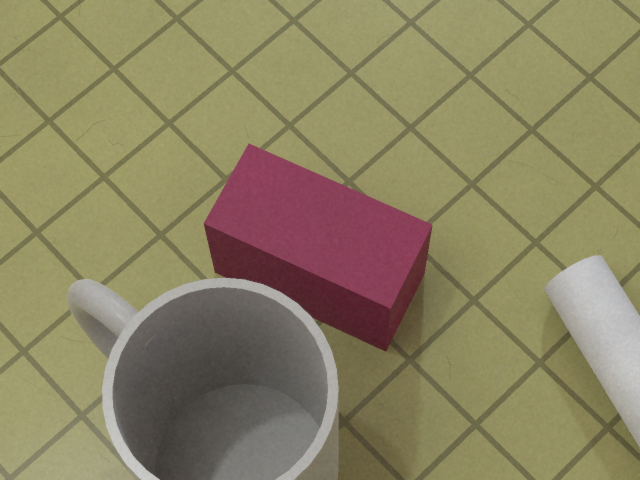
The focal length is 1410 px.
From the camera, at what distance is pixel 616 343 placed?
499mm

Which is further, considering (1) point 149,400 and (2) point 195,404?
(2) point 195,404

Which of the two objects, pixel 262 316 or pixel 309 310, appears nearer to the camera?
pixel 262 316

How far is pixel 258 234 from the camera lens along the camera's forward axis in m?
0.491

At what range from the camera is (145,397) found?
18.20 inches

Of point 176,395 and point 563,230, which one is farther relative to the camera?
point 563,230

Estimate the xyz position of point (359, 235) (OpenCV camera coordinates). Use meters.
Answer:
(0.014, -0.002, 0.490)

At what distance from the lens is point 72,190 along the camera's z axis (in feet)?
1.809

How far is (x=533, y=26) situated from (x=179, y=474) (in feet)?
0.759

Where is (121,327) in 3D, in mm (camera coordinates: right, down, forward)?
(-61, 27, 432)

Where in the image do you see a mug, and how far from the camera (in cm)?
[214,382], 50.9 cm

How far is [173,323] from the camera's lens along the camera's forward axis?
437mm

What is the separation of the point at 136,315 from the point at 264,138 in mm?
158

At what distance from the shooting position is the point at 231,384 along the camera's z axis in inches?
20.31

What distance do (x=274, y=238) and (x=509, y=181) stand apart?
11.1cm

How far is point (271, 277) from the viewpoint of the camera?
0.511 meters

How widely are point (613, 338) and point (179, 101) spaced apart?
19.6cm

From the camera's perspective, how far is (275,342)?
46.0cm
